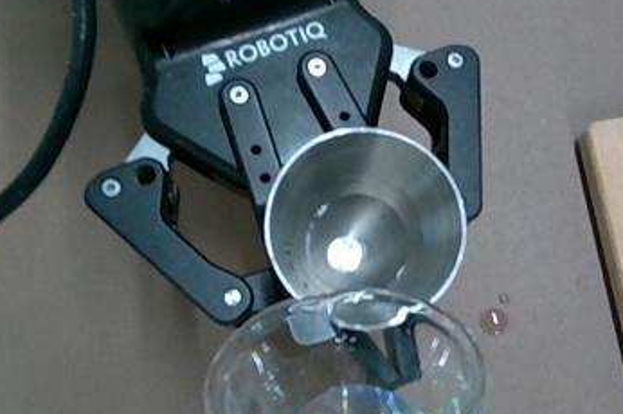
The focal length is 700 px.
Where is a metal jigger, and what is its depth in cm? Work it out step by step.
Position in the image: (368, 225)
Opposite edges: (266, 209), (465, 217)
Apparent size = sqrt((465 - 266)^2 + (217 - 209)^2) = 199 px
Real size: about 4.7 cm
Depth = focal length * real size / apparent size = 700 * 4.7 / 199 = 16.5 cm
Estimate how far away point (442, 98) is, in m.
0.192
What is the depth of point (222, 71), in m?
0.180
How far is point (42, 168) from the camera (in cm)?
24.8
